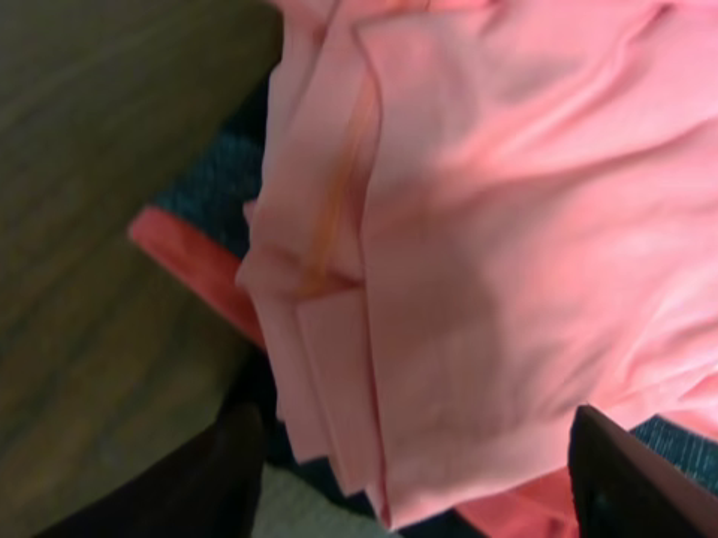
Input: Moving forward 3 centimeters along where it's aimed, does the hand stay short of the pink fabric at column 555, row 215? Answer yes or no.
Output: yes
Input: What move in the plane normal to the approach direction makes the tool tip face the pink fabric at column 555, row 215 head-on in centimetres? Number only. Positive means left and down.
Output: (-3.9, -2.7)
